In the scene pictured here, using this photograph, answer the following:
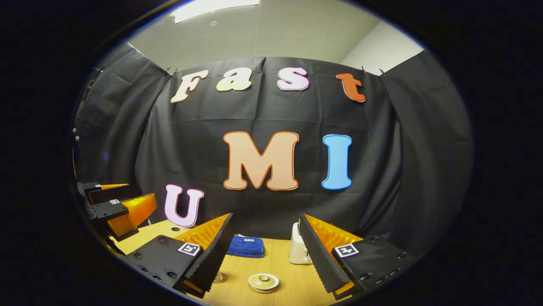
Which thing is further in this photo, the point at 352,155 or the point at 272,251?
the point at 352,155

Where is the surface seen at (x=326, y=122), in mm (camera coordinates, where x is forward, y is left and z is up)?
(712, -309, 225)

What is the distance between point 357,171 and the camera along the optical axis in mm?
630

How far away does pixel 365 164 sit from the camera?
62.6cm

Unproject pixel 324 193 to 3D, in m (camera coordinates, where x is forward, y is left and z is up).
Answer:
(0.655, -0.274, -0.214)

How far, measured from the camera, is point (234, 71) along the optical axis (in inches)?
32.72

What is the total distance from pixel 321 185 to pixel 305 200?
125 mm

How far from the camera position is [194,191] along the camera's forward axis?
67.7 centimetres

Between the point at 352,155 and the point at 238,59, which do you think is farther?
the point at 238,59

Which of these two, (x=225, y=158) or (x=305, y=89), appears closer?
(x=225, y=158)

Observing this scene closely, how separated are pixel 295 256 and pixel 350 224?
40.4 centimetres

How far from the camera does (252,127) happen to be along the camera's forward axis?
70.7cm

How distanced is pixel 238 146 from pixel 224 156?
0.315ft

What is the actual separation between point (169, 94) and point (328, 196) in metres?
1.482

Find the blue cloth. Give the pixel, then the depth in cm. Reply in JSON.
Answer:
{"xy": [246, 246], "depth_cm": 50.7}

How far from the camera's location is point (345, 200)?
61.8 cm

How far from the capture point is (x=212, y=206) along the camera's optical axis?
698 millimetres

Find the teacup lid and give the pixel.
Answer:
[263,282]

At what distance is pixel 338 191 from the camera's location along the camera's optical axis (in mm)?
640
